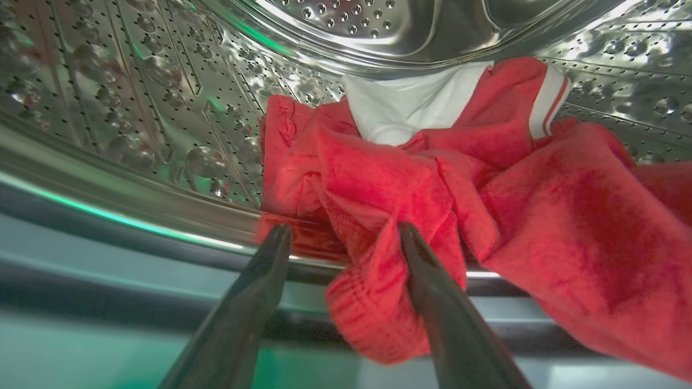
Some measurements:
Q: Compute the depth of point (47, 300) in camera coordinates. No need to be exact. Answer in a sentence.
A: The camera is separated from point (47, 300) by 8 centimetres.
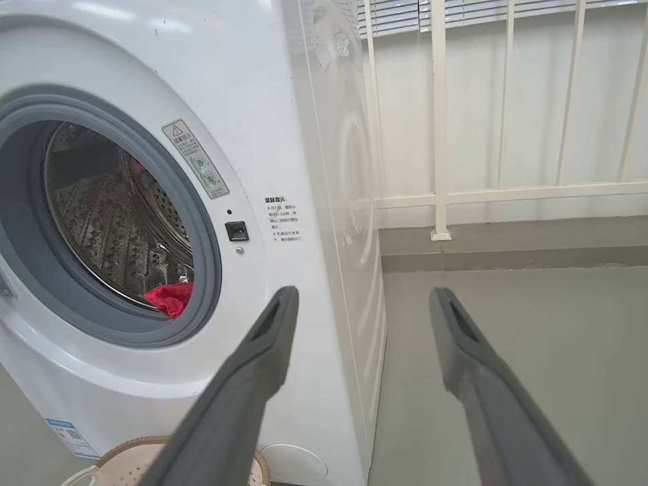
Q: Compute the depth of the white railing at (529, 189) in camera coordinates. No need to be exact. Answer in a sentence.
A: The camera is separated from the white railing at (529, 189) by 115 centimetres.
